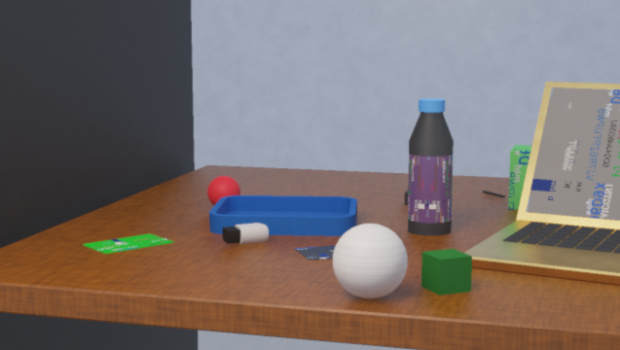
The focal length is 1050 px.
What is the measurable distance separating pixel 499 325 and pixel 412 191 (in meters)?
0.35

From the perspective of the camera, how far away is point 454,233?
120.0cm

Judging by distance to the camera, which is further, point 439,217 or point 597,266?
point 439,217

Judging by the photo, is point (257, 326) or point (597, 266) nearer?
point (257, 326)

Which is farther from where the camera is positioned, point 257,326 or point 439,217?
point 439,217

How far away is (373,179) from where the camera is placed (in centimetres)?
157.9

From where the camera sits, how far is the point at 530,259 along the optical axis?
1030mm

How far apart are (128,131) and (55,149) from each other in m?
0.21

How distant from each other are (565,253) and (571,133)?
0.23 metres

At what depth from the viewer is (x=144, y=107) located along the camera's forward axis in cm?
154.1

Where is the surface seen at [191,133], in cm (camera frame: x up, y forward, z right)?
(6.8, 172.3, -19.6)

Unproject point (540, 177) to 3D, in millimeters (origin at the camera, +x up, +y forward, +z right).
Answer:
(-3, 1234, 271)

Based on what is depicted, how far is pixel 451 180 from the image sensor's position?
119.2 cm

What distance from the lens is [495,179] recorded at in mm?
1578

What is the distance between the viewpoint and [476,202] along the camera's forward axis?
139.1 cm

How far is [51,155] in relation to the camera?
1281mm

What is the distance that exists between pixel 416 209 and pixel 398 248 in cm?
28.3
